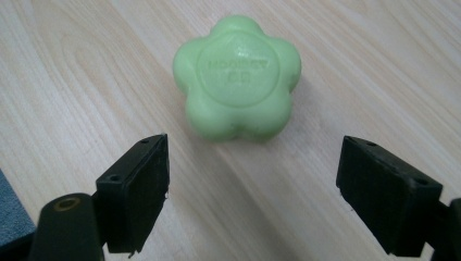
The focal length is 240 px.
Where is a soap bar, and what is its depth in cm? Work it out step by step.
Pixel: (237, 65)
Endpoints: (175, 79), (299, 76)
Apparent span = sqrt((299 - 175)^2 + (79 - 76)^2) = 124 px
Physical span: about 6.0 cm
Distance from the camera = focal length * physical span / apparent span = 240 * 6.0 / 124 = 11.6 cm
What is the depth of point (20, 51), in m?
0.147
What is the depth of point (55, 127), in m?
0.139
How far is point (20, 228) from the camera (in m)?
0.127
